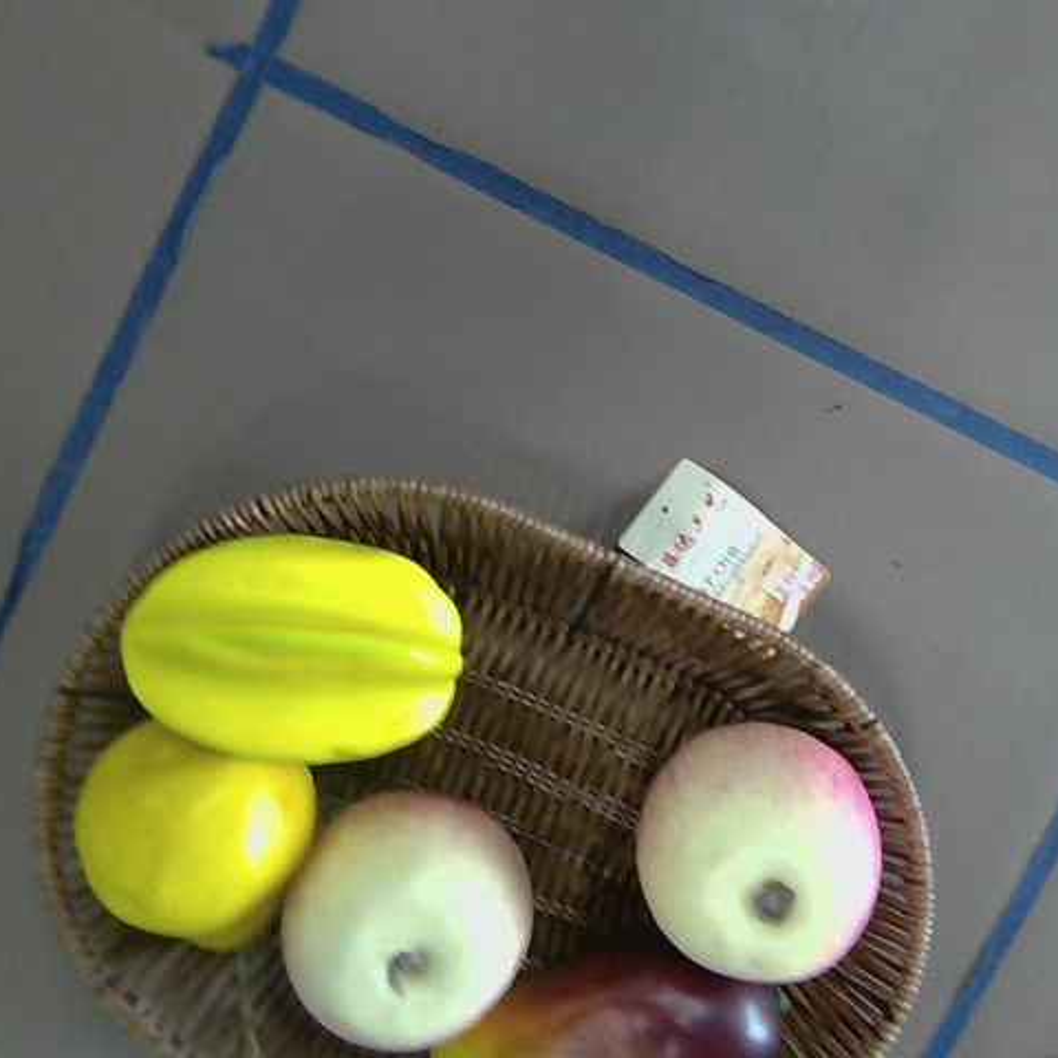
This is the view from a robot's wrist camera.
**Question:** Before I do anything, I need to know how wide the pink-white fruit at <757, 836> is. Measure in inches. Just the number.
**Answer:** 3.0

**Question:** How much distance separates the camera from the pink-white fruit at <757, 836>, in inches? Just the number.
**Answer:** 12.3

